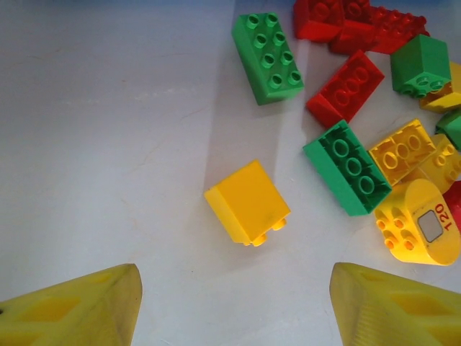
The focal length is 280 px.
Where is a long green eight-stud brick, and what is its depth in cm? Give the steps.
Pixel: (267, 50)
Opposite edges: (249, 14), (283, 100)
Size in pixels = √((283 - 249)² + (100 - 14)²) = 92 px
Real size ≈ 6.5 cm
Distance = focal length × real size / size in pixels = 280 × 6.5 / 92 = 19.8 cm
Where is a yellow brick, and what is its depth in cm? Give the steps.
Pixel: (247, 202)
Opposite edges: (229, 176), (266, 232)
Size in pixels = √((266 - 229)² + (232 - 176)²) = 67 px
Real size ≈ 3.8 cm
Distance = focal length × real size / size in pixels = 280 × 3.8 / 67 = 15.9 cm
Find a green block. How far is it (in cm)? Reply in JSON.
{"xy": [346, 167], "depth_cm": 19.8}
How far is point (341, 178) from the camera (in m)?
0.195
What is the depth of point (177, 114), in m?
0.192
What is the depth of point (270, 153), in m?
0.207
